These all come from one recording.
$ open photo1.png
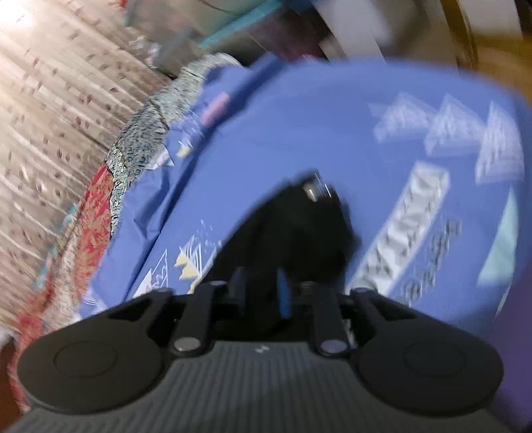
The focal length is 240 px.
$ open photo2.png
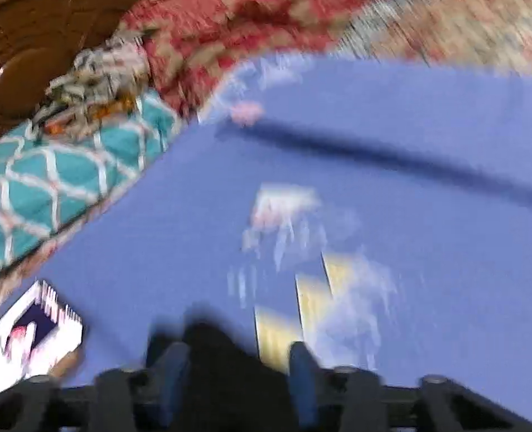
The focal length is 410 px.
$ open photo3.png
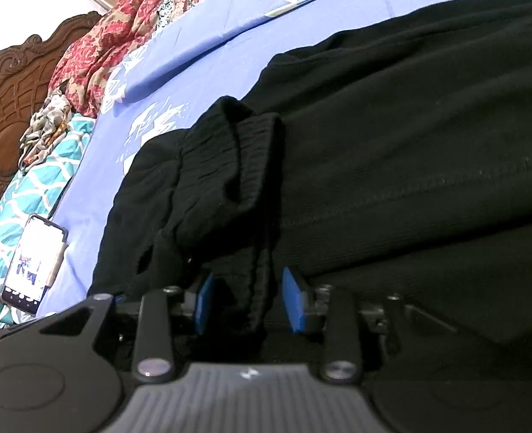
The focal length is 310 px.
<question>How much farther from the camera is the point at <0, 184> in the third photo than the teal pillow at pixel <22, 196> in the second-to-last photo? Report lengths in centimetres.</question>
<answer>27.2 centimeters.</answer>
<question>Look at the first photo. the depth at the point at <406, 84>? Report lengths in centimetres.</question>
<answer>25.7 centimeters.</answer>
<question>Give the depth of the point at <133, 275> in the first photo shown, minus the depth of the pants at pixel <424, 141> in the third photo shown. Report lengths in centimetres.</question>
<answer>37.5 centimeters.</answer>
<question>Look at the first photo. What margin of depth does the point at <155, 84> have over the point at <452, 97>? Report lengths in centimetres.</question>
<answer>95.1 centimeters.</answer>
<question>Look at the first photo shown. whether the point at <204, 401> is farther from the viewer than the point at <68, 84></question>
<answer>No.</answer>
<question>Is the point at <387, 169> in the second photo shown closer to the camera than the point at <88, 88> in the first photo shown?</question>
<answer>Yes.</answer>
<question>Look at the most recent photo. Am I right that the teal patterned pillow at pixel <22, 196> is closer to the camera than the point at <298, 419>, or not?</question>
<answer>No.</answer>
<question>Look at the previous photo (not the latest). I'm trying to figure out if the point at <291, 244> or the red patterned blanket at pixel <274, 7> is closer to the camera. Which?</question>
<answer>The point at <291, 244>.</answer>
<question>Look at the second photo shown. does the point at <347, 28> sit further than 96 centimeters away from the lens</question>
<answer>No.</answer>
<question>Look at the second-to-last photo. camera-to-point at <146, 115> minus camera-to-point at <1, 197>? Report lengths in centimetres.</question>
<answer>15.0 centimeters.</answer>
